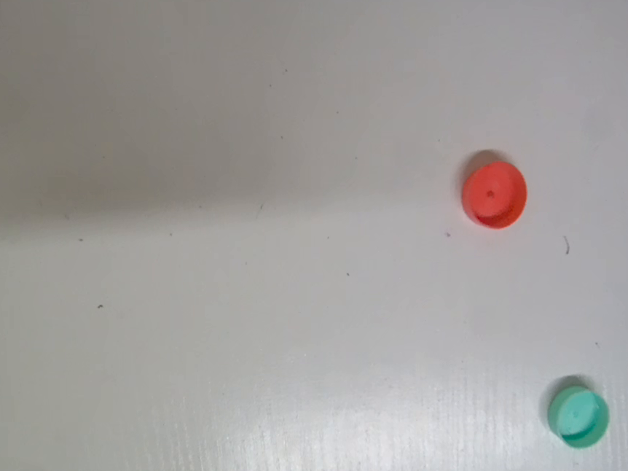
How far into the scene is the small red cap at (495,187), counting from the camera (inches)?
8.3 in
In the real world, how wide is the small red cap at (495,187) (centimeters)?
2.8 cm
